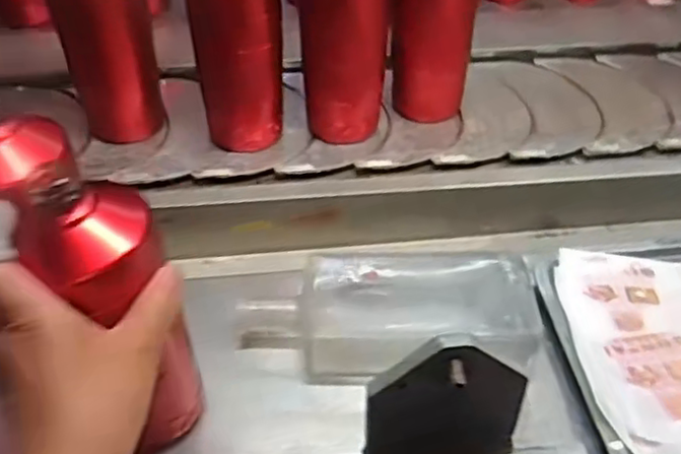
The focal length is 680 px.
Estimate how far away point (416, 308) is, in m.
0.496
